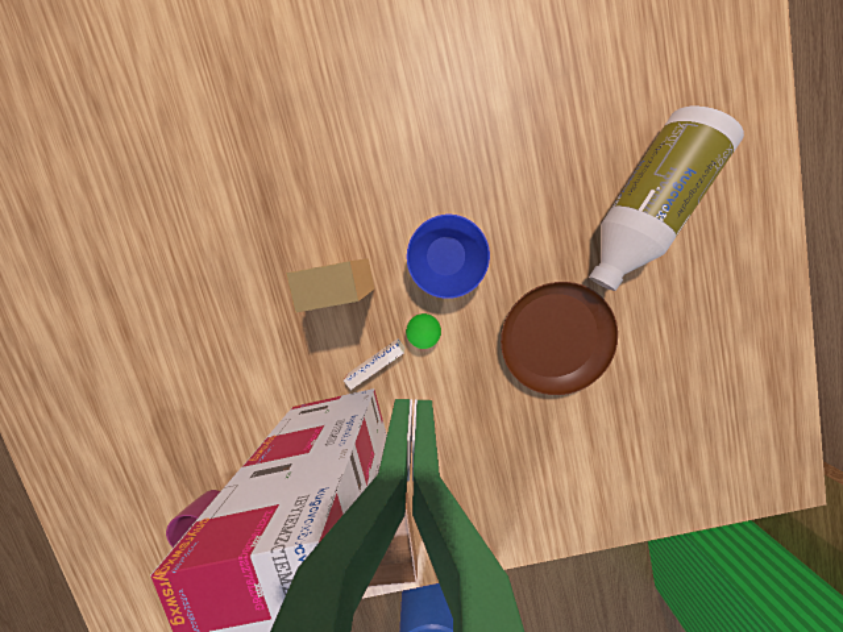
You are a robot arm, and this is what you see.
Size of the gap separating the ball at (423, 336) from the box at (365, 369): 0.5 inches
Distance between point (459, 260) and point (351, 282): 5.9 inches
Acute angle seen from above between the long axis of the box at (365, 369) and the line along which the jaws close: 37 deg
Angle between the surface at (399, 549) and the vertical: 90 deg
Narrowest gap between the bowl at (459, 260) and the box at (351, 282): 1.7 inches
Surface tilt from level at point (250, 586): 0 deg
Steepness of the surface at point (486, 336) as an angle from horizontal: 0 deg
